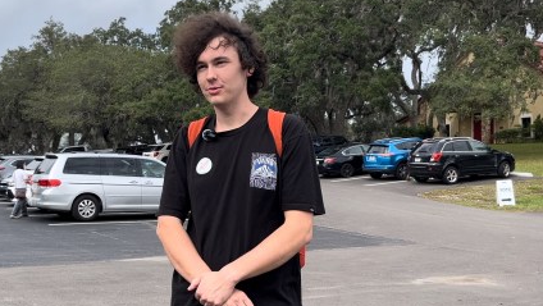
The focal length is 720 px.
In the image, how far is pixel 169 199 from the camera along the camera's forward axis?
8.80 ft

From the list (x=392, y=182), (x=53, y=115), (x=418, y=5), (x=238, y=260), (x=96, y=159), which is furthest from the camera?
(x=53, y=115)

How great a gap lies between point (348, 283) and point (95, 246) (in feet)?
18.2

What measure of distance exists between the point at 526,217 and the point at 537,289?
33.9ft

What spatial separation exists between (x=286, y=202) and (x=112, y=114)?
5074cm

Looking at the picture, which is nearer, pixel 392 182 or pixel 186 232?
pixel 186 232

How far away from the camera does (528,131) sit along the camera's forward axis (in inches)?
1968

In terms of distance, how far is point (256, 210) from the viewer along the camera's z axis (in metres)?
2.48

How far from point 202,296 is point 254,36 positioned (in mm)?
1026

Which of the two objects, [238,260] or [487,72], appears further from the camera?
[487,72]

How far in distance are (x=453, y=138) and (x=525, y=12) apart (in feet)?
33.2

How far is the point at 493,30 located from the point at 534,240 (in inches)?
905

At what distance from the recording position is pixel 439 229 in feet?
50.4

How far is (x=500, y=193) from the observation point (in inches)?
835

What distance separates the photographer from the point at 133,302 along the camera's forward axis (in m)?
7.40

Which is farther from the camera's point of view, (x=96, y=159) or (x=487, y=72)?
(x=487, y=72)

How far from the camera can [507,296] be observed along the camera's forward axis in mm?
8041

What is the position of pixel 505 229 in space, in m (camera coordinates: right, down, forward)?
(4.78, 1.58, 15.14)

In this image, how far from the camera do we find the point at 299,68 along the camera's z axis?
3849cm

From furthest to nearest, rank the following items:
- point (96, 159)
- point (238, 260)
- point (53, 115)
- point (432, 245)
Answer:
1. point (53, 115)
2. point (96, 159)
3. point (432, 245)
4. point (238, 260)

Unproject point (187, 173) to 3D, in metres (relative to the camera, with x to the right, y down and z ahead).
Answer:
(-0.31, 0.08, 2.64)

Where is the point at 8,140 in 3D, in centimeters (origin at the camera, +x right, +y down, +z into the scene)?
(-2475, -122, 6678)

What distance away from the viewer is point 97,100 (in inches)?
2003
